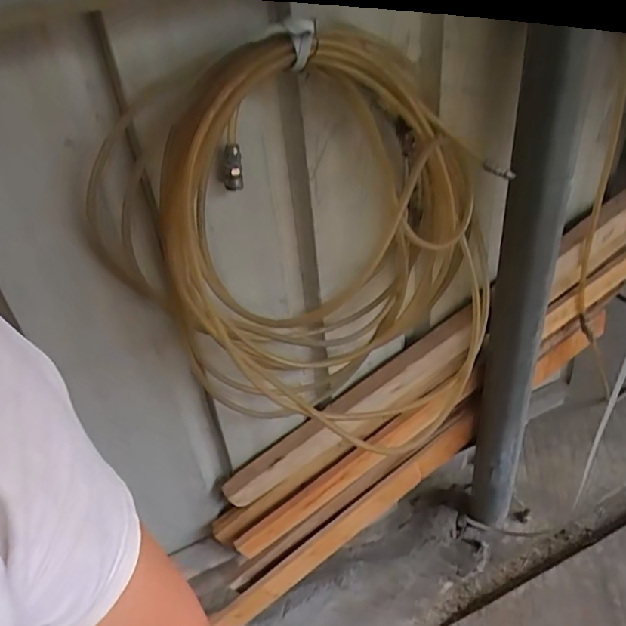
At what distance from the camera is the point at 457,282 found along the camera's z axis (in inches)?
37.54

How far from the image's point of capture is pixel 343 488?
3.556ft

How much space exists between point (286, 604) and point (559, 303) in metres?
0.852

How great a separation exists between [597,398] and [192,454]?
3.907 feet

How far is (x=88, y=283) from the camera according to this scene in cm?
73.6

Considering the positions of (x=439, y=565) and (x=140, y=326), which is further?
(x=439, y=565)

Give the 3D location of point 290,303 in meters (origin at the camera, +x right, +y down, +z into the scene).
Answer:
(-0.036, -0.014, 0.887)

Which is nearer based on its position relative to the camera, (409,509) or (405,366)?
(405,366)

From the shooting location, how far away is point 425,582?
123.7 centimetres

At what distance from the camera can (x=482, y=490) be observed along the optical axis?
50.25 inches

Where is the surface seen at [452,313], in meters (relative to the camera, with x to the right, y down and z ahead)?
(0.250, 0.001, 1.011)

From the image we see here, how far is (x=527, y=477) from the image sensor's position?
4.900ft

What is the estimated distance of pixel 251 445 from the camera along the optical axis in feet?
3.333

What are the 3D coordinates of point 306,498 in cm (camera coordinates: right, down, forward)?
(-1.3, 34.6, 105.5)

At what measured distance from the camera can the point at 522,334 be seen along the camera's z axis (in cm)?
100.7

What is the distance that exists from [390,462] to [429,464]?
0.118 metres

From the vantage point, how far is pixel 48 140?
64.2 centimetres

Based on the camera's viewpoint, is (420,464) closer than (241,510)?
No

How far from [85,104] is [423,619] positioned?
1171mm

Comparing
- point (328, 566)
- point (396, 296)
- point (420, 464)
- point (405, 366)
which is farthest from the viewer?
point (328, 566)

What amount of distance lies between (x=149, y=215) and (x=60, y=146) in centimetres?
12.4

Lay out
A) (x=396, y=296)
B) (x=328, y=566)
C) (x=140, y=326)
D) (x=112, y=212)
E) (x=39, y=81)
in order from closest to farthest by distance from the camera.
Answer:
(x=39, y=81)
(x=112, y=212)
(x=140, y=326)
(x=396, y=296)
(x=328, y=566)

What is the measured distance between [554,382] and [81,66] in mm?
1176
